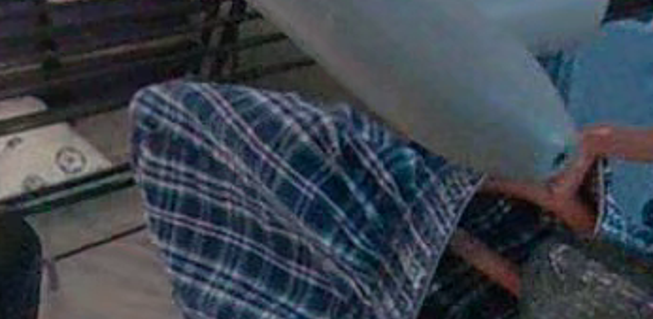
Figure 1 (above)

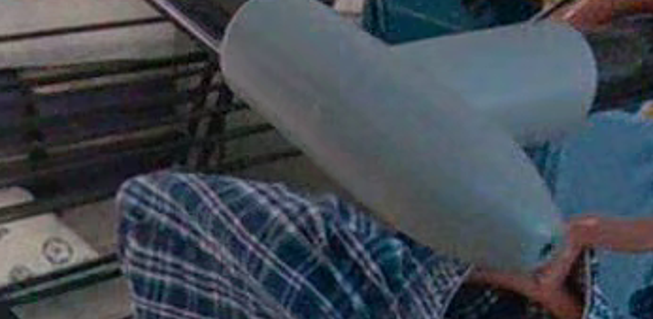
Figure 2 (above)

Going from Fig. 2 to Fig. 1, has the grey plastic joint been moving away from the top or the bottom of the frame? the bottom
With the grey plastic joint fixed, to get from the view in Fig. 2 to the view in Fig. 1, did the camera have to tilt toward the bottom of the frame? yes
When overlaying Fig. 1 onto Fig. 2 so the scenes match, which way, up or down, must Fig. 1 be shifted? down
